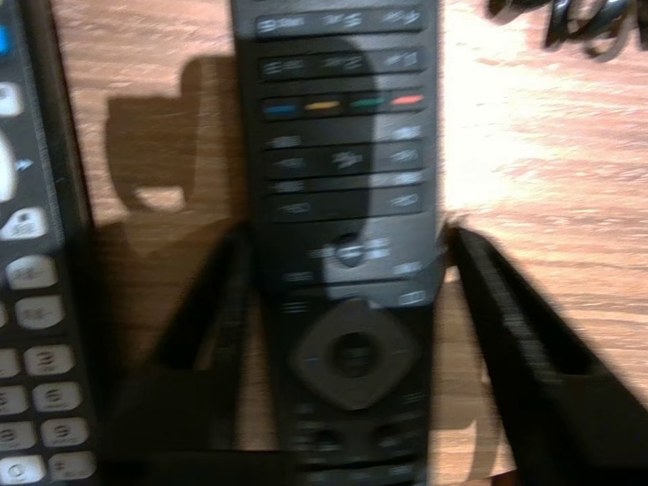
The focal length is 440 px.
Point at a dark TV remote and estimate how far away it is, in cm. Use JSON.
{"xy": [337, 58], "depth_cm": 7.8}
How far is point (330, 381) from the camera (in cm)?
9.0
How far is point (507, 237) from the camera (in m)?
0.126
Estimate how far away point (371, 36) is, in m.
0.078
